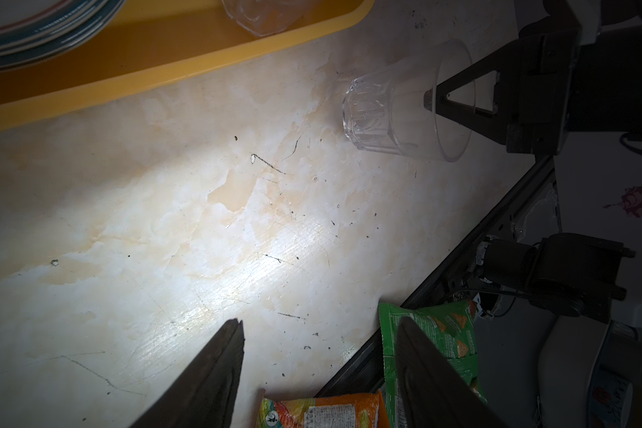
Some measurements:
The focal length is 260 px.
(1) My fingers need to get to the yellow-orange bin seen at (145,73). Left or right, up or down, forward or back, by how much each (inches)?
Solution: left: 3.1 in / up: 3.1 in / forward: 2.7 in
